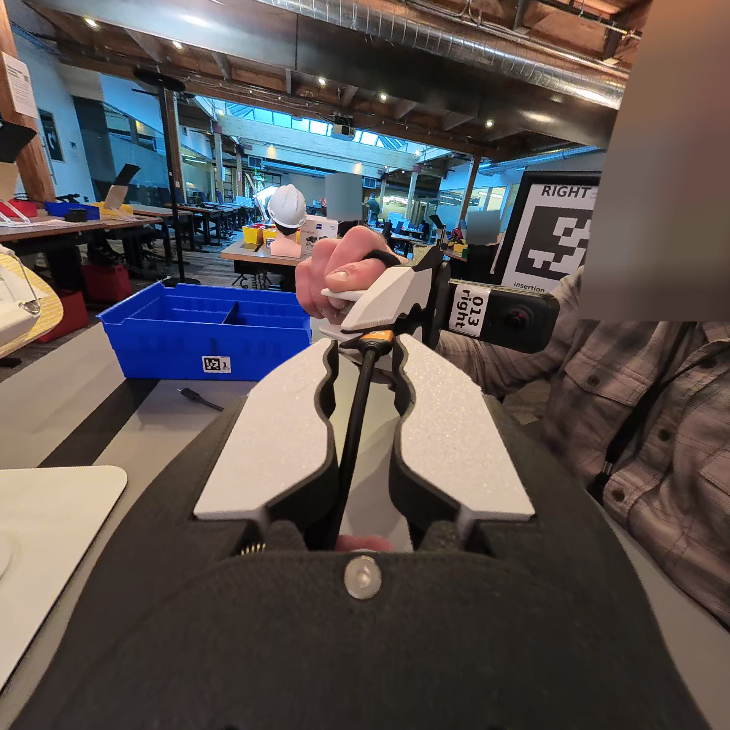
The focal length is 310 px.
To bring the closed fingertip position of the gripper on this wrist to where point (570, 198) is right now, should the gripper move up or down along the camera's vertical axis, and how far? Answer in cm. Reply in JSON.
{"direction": "up", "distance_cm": 35.8}

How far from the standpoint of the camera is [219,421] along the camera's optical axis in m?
0.084

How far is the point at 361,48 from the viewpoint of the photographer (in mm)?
3298

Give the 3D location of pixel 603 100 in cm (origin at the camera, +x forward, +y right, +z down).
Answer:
(353.0, 274.6, -305.2)

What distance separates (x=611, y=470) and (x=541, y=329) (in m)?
0.280

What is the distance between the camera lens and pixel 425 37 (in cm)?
298.5

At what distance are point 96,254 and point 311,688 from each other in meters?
3.938

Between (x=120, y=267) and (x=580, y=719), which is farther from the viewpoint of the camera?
(x=120, y=267)

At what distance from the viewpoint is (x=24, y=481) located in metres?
0.291

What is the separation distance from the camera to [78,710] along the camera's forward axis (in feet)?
0.122

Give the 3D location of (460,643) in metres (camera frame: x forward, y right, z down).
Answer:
(0.042, 0.013, 0.039)

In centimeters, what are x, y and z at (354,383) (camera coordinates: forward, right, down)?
(55.1, -1.9, 3.3)

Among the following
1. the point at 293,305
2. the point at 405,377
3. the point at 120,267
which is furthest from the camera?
the point at 120,267

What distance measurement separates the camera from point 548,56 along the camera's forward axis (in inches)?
127.86

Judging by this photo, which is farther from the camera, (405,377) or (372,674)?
(405,377)

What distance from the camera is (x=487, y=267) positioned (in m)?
2.974

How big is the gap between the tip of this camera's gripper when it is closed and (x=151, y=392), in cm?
43.7

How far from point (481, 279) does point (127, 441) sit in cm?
308.3

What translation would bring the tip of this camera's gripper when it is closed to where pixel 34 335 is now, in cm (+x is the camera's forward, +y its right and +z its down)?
(9.9, -26.1, -1.3)

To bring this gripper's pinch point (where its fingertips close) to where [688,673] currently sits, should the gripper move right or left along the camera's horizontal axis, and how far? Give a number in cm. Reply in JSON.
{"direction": "right", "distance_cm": 24.4}

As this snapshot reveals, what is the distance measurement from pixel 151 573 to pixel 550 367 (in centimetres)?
51.6

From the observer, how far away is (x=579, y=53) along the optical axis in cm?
354.9

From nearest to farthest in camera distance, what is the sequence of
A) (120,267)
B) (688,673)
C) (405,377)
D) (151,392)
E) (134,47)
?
(405,377)
(688,673)
(151,392)
(120,267)
(134,47)

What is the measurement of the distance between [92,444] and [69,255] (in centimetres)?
328.0

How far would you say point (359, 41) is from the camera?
3.258 metres

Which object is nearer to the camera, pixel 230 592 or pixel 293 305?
pixel 230 592
